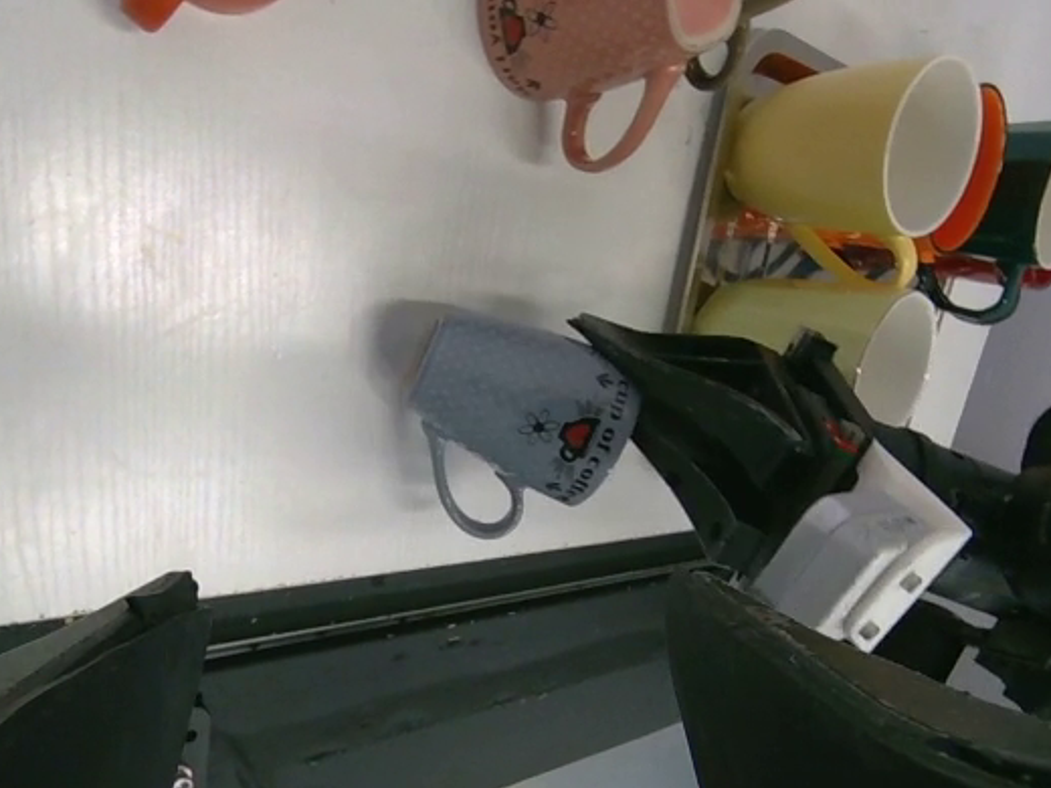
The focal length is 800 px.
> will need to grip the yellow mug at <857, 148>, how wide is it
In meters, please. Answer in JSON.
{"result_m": 0.108}
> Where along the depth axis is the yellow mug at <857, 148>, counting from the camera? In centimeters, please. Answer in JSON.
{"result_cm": 37.2}
